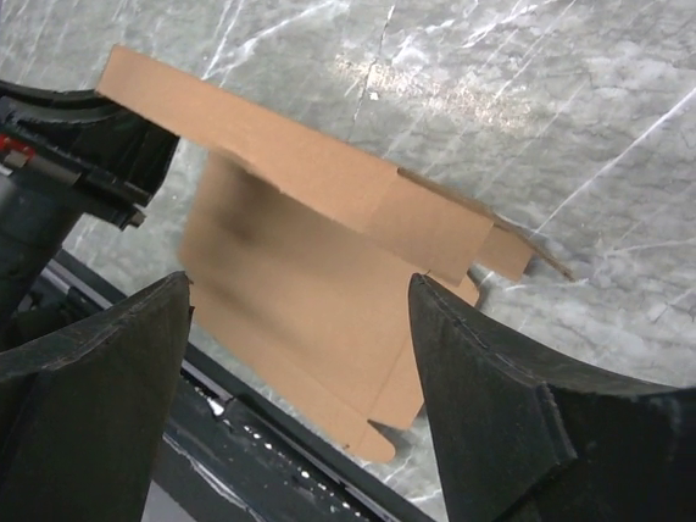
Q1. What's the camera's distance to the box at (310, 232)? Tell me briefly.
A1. Looks like 36.5 cm.

